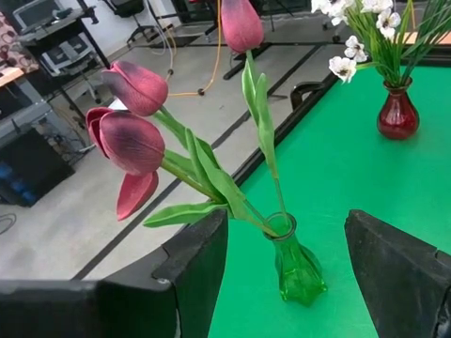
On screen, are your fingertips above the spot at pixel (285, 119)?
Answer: No.
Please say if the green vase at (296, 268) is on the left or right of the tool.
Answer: Right, judging by the image.
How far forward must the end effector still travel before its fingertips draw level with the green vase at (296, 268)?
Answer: 18.8 cm ahead.
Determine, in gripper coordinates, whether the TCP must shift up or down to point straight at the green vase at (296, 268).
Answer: Go down.
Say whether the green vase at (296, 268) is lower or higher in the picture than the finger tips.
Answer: In the picture, the green vase at (296, 268) appears lower than the finger tips.
